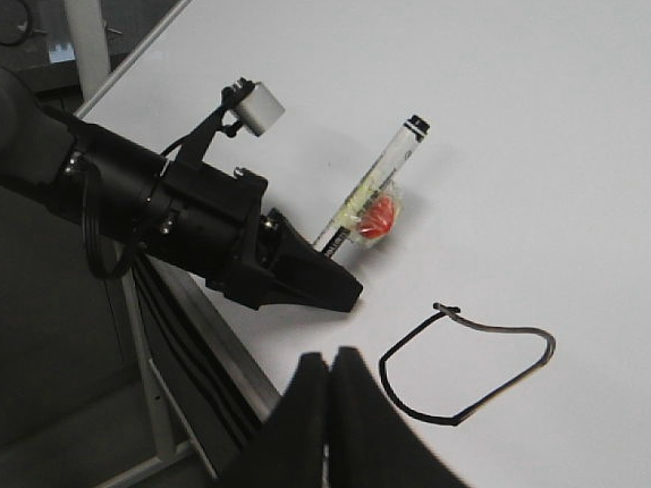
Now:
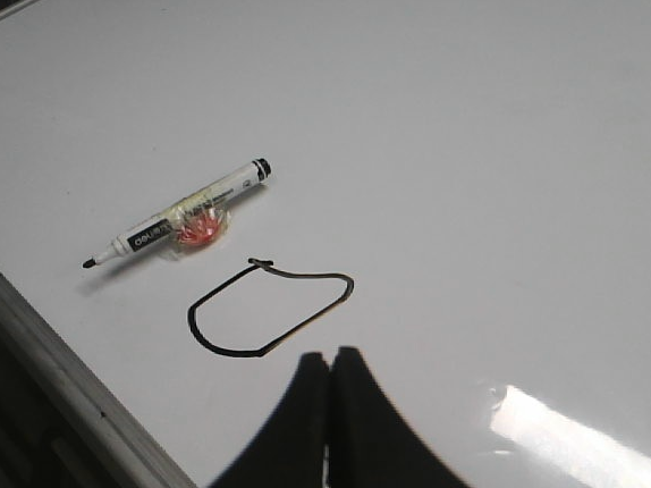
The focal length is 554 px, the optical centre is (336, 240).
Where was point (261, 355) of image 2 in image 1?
[455, 424]
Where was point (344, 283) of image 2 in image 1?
[543, 341]
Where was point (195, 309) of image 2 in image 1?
[385, 361]
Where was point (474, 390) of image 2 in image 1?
out of view
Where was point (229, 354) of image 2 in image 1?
[423, 419]
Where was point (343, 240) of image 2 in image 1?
[540, 282]
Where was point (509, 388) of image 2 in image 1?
out of view
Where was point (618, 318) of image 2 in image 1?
out of view
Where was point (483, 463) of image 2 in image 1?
out of view
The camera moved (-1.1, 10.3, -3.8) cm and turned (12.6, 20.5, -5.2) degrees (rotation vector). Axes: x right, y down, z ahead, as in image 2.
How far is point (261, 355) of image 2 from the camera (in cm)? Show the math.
In image 1: (455, 424)
Lens distortion: small
Corrected for the turn = (455, 424) rotated by (-12.6, -20.5, 5.2) degrees = (231, 573)
Disparity in y = 573 - 355 = 218 px
Pixels from centre = 573 - 240 = 333 px
Depth = (focal length * move down - pixels from centre * move ahead) / disparity = (554 * 10.3 - 333 * (-3.8)) / 218 = (5706.2 - (-1265.4)) / 218 = 6971.6 / 218 = 32.0 cm
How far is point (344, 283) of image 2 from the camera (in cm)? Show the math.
In image 1: (543, 341)
Lens distortion: small
Corrected for the turn = (543, 341) rotated by (-12.6, -20.5, 5.2) degrees = (326, 474)
Disparity in y = 474 - 283 = 191 px
Pixels from centre = 474 - 240 = 234 px
Depth = (focal length * move down - pixels from centre * move ahead) / disparity = (554 * 10.3 - 234 * (-3.8)) / 191 = (5706.2 - (-889.2)) / 191 = 6595.4 / 191 = 34.5 cm
